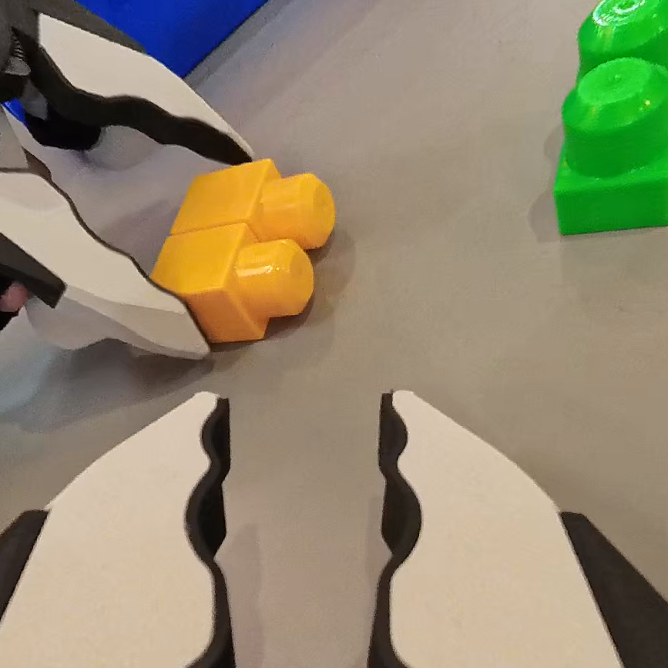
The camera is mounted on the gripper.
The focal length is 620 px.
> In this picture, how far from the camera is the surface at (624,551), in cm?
14.5 cm.
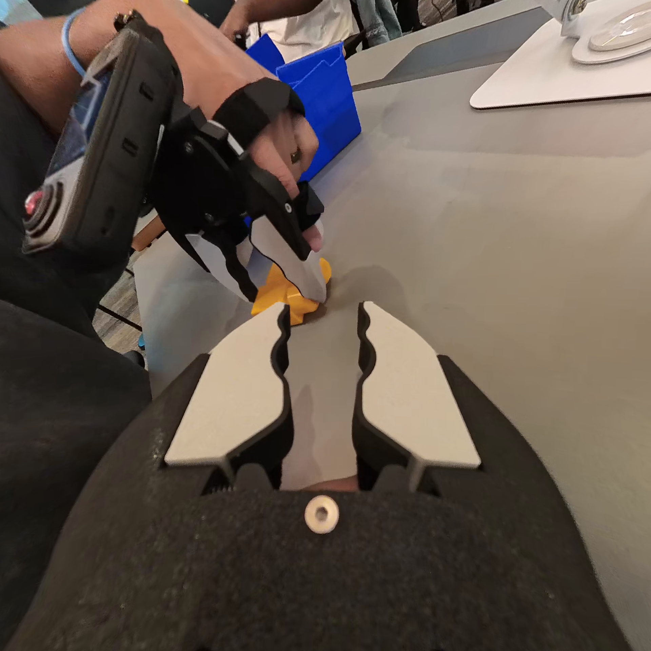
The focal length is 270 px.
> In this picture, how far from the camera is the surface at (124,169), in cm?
11.7 cm.
